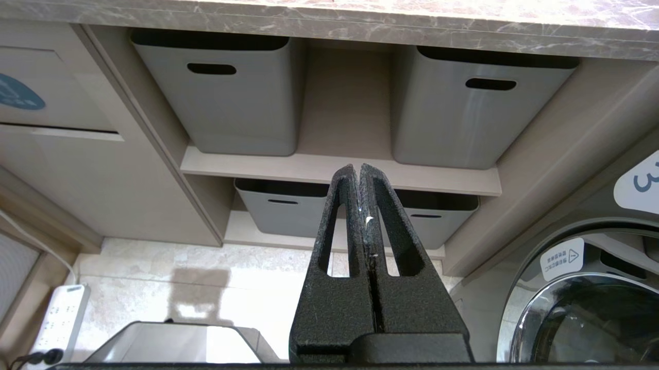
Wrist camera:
Input: What distance separates the power strip at x=62, y=314 from the camera? I need it in metres. Use a full sentence.
Output: The estimated depth of the power strip at x=62, y=314 from the camera is 0.971 m.
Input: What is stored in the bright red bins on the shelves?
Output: The bins on the shelves are grey rather than bright red, and their contents cannot be seen clearly.
Input: Is the point at x=164, y=279 nearer to the point the photo was taken from than the washing machine at x=592, y=299? Answer yes or no.
Output: No.
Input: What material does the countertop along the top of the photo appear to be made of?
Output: Marble or a similar stone
Input: Find the real distance, not the image one, between the power strip at x=62, y=314 and the washing machine at x=592, y=299. I need it in metres. Use a full sentence.
Output: The real-world distance between the power strip at x=62, y=314 and the washing machine at x=592, y=299 is approximately 1.297 m.
Input: Can you tell how far the point at x=219, y=101 is from the camera? I need it in metres. Use a full sentence.
Output: Measured from the camera, the point at x=219, y=101 is 0.605 m away.
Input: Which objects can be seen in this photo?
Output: The photo shows storage bins on shelves, a countertop, a front-loading washing machine, a power strip, a cabinet and a black gripper.
